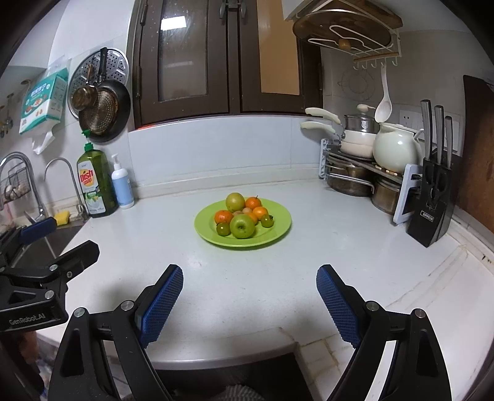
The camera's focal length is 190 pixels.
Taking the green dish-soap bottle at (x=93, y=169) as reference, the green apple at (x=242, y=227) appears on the right side in the photo.
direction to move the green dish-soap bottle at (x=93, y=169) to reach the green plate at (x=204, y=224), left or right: right
